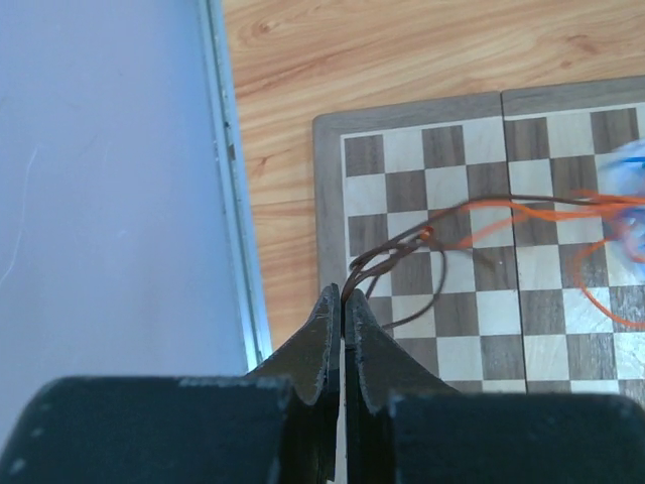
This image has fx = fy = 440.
Input: what depth is the spot at (198, 286) at
[A] 11 centimetres [B] 19 centimetres [C] 34 centimetres
Output: [C] 34 centimetres
Input: Tell me how far into the scene the spot at (291, 289) sits, measured from the camera.
[A] 4 centimetres [B] 18 centimetres [C] 9 centimetres [D] 36 centimetres
Output: [D] 36 centimetres
Input: What distance is the spot at (641, 45) from the camera at?
[A] 31 centimetres [B] 15 centimetres
Output: [A] 31 centimetres
Input: Less than 10 centimetres from the camera: is that where the spot at (52, 307) is?
[A] No [B] Yes
Output: [A] No
